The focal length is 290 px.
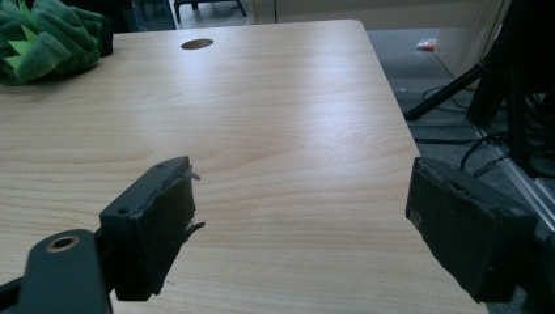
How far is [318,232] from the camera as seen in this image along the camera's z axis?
0.511 feet

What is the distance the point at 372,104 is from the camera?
252 millimetres

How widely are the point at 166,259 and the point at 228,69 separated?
0.298 m

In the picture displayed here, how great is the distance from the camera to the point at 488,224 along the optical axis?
0.063 metres

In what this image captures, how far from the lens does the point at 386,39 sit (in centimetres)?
215.2

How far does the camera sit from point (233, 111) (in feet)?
0.863

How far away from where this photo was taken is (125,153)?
0.745 ft

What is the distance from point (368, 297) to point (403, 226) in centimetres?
4.6

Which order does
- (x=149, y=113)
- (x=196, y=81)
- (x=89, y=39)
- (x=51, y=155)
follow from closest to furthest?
(x=51, y=155), (x=149, y=113), (x=196, y=81), (x=89, y=39)

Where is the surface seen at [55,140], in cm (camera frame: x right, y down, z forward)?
(-19.8, -1.4, 25.2)

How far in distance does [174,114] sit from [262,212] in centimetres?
15.3

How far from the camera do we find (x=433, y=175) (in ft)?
0.267

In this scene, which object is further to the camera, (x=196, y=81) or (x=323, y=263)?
(x=196, y=81)

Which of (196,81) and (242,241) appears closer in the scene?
(242,241)

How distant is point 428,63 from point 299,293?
202.7 cm

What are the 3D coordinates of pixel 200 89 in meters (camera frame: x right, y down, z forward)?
(-0.082, -0.072, 0.306)

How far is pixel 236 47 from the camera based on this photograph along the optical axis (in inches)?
15.78
